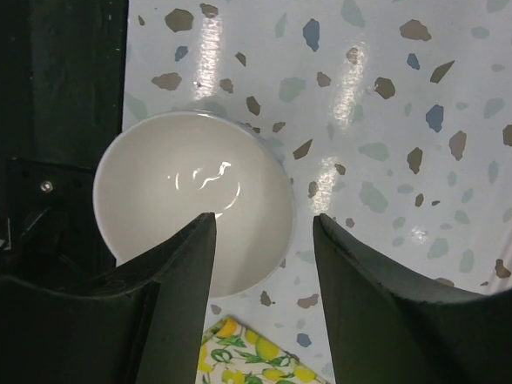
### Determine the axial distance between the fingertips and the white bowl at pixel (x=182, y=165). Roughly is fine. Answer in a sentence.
To be level with the white bowl, the gripper must still advance 0.09 m.

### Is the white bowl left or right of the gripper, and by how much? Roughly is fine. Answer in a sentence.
The lateral move that lines the hand up with the white bowl is 0.06 m left.

